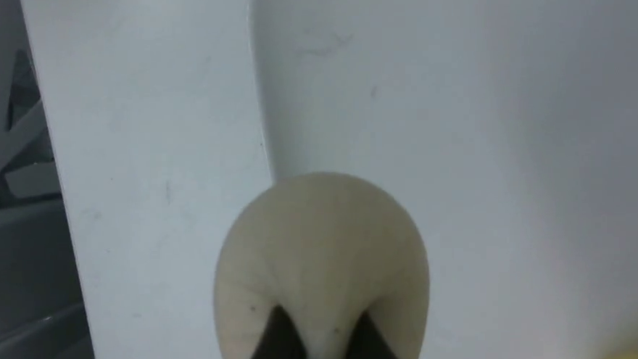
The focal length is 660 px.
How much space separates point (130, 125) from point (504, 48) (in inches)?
6.15

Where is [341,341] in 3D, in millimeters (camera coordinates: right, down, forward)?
(3, 23, 95)

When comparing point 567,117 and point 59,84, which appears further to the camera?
point 59,84

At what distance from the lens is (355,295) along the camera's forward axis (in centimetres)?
9.9

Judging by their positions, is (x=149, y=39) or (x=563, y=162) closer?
(x=563, y=162)

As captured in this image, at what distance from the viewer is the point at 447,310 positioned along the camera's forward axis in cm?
22.4

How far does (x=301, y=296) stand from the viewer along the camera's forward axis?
0.099 m

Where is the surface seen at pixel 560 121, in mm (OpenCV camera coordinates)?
(76, -18, 214)

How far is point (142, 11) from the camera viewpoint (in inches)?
11.17

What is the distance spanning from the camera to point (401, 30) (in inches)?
9.22

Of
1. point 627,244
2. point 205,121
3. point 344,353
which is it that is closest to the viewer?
point 344,353

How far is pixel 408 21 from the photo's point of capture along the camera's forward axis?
23.3 cm

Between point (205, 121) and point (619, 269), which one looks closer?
point (619, 269)

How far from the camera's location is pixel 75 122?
29.5 cm

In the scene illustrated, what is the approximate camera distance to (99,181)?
287mm

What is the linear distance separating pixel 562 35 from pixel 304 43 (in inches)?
3.49

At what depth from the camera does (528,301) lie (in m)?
0.215

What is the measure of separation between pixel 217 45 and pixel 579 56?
13.5 cm

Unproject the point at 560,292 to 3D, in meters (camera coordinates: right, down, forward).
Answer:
(0.075, 0.036, 0.212)

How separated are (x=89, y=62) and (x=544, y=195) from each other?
20.2 centimetres

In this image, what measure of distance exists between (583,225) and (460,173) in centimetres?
4.1

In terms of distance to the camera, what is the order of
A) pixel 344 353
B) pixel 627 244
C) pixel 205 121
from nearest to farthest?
pixel 344 353 → pixel 627 244 → pixel 205 121

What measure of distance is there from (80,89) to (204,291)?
0.367ft
